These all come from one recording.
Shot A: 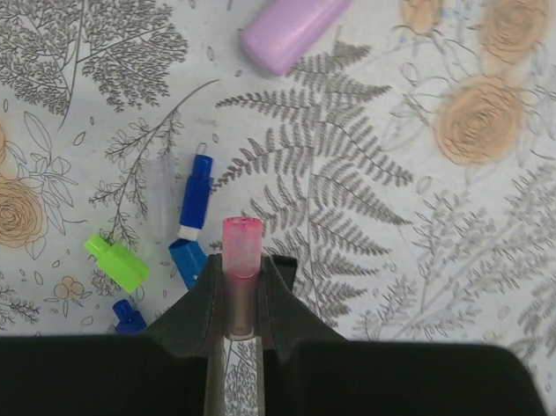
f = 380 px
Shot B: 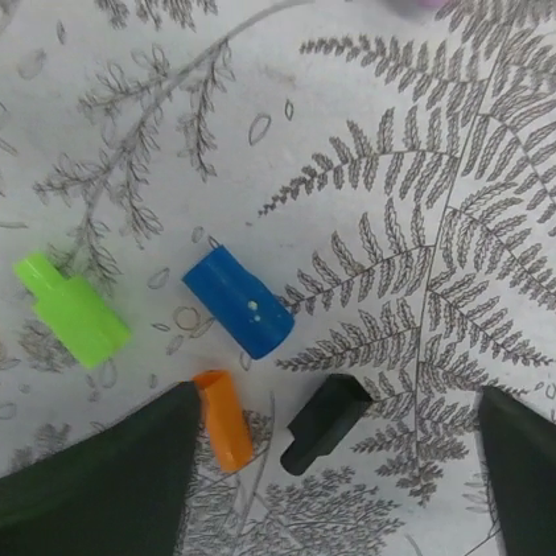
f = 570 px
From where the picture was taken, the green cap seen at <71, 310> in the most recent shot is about 16 centimeters away.
